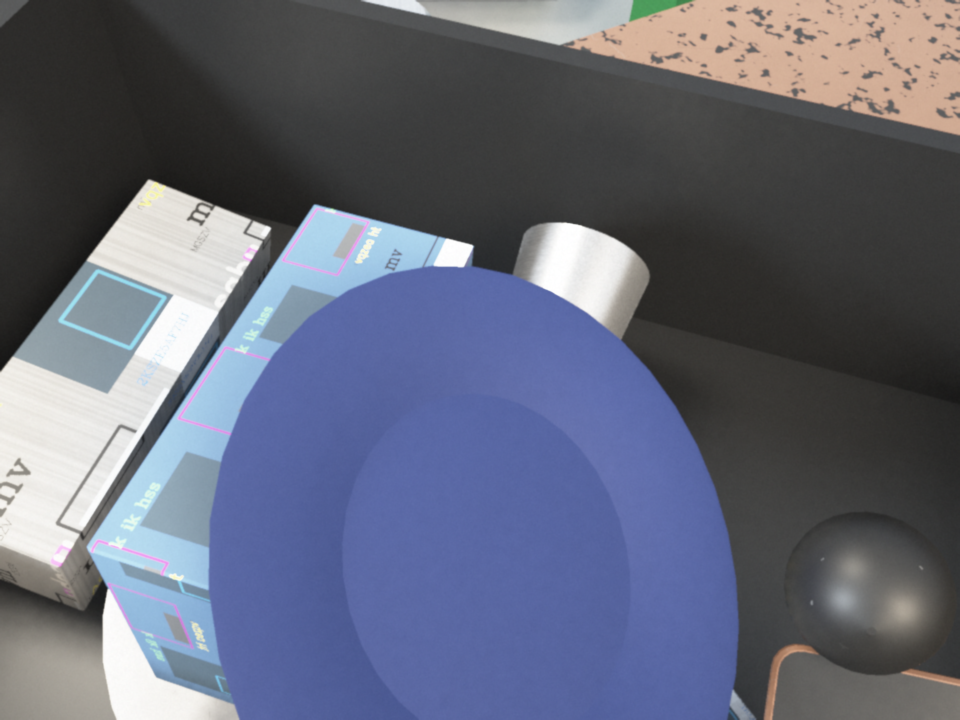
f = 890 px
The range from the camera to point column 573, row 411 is 32 cm.
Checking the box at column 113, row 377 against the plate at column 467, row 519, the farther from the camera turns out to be the box.
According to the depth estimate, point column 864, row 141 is 40 cm from the camera.
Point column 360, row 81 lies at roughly 46 cm from the camera.
